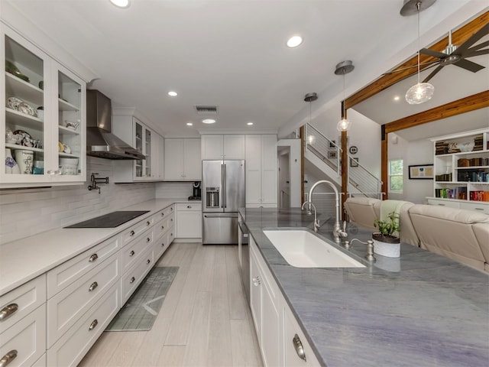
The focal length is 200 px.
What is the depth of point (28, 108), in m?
1.45
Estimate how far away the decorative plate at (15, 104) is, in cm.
136.7
